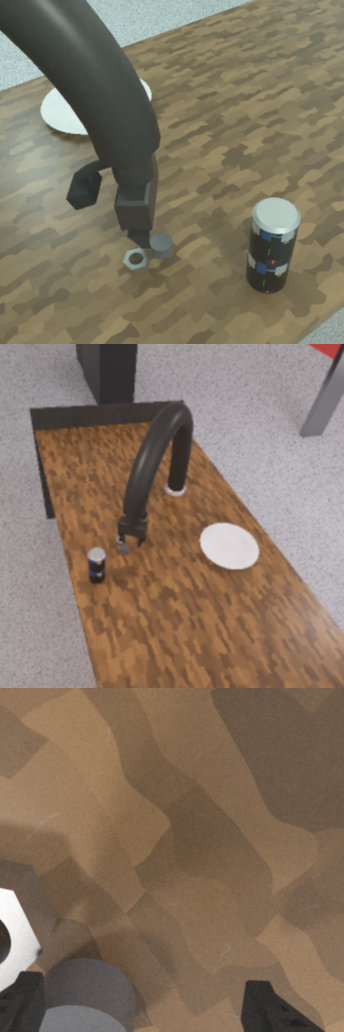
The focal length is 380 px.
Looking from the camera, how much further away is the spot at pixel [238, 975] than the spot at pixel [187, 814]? ~0.8 inches
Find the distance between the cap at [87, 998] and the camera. ~4.0 inches
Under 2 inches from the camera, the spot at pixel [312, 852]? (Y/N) N
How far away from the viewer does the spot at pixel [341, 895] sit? ~4.5 inches
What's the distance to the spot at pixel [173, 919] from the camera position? ~4.5 inches
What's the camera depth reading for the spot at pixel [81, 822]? ~4.0 inches
